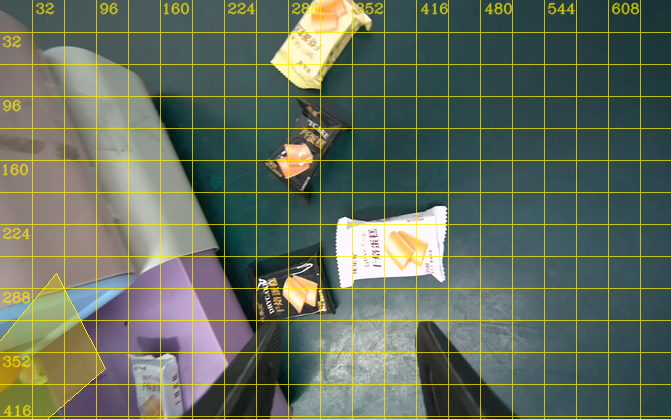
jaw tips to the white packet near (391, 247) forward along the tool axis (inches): 3.8
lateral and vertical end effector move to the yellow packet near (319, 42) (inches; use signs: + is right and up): -0.9, 4.6
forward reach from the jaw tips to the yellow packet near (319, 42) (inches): 6.9
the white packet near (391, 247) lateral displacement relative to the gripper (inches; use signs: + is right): 1.5
